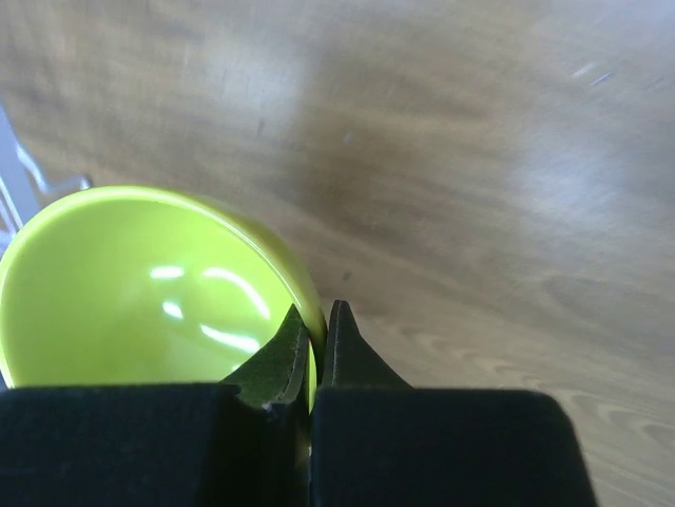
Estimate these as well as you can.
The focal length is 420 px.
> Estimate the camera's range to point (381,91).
7.1 in
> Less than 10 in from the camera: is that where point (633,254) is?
yes
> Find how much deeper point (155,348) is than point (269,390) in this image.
3.9 in
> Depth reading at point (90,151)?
10.1 in
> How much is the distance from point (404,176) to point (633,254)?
4.2 in
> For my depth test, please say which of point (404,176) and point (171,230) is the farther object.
point (404,176)
